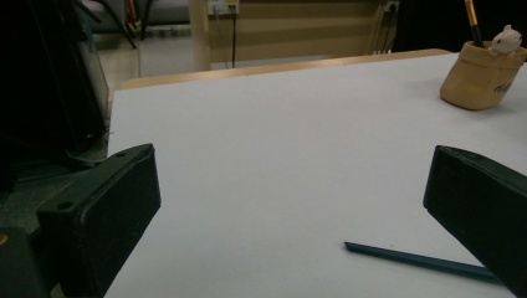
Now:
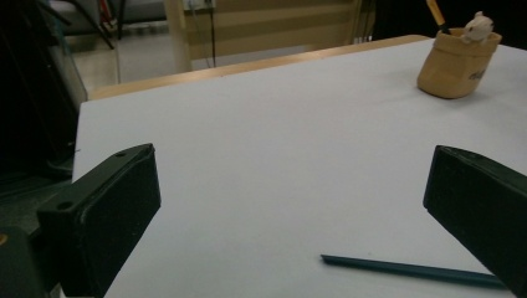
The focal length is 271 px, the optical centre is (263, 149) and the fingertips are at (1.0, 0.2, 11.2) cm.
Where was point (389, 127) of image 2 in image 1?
[411, 133]
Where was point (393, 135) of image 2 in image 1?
[415, 141]
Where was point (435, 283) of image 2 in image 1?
[453, 276]
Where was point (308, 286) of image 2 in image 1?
[332, 270]
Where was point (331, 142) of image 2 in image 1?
[352, 143]
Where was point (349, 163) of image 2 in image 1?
[371, 163]
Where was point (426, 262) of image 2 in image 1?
[445, 256]
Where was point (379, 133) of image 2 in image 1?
[401, 138]
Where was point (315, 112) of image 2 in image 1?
[337, 114]
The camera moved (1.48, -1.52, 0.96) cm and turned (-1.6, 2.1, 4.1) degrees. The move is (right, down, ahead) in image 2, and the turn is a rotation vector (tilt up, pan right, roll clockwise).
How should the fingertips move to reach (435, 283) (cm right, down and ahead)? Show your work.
In image 1: (453, 276)
Lens distortion: small
With the camera's turn undone = (453, 276) rotated by (1.6, -2.1, -4.1) degrees = (444, 251)
Disparity in y = 251 − 283 = -32 px
Pixels from centre = 251 − 149 = 102 px
Depth = (focal length × move down − pixels from centre × move ahead) / disparity = (271 × (-1.52) − 102 × 0.96) / (-32) = (-411.92 − 97.92) / (-32) = -509.84 / (-32) = 15.9 cm
Right of the camera ≈ 10.2 cm
Down from the camera ≈ 8.0 cm
Offset = (right, down, depth) − fingertips = (10.2, 8.0, 15.9) − (1.0, 0.2, 11.2) = (9.2, 7.8, 4.7) cm
Would closing now pinch that exact spot? no
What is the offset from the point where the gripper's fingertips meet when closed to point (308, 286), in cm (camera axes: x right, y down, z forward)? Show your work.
In image 1: (332, 270)
Lens distortion: small
With the camera's turn undone = (332, 270) rotated by (1.6, -2.1, -4.1) degrees = (329, 255)
Disparity in y = 255 − 286 = -31 px
Pixels from centre = 255 − 149 = 106 px
Depth = (focal length × move down − pixels from centre × move ahead) / disparity = (271 × (-1.52) − 106 × 0.96) / (-31) = (-411.92 − 101.76) / (-31) = -513.68 / (-31) = 16.6 cm
Right of the camera = (x − centre x) × depth / focal length = (308 − 263) × 16.6 / 271 = 2.8 cm
Down from the camera = (y − centre y) × depth / focal length = (286 − 149) × 16.6 / 271 = 8.4 cm
Offset = (right, down, depth) − fingertips = (2.8, 8.4, 16.6) − (1.0, 0.2, 11.2) = (1.8, 8.2, 5.4) cm
Would closing now pinch that exact spot? no
